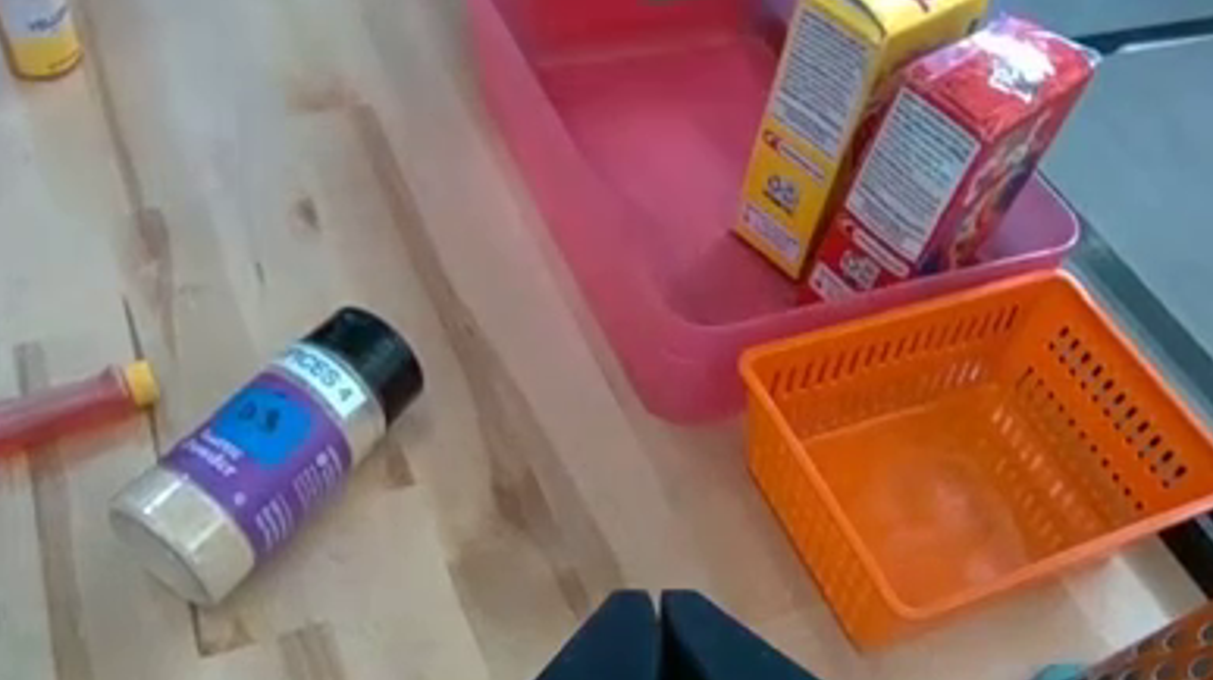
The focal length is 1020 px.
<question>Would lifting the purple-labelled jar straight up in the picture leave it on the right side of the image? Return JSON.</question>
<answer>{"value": "no"}</answer>
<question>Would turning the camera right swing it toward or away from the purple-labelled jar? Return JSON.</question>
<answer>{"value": "away from"}</answer>
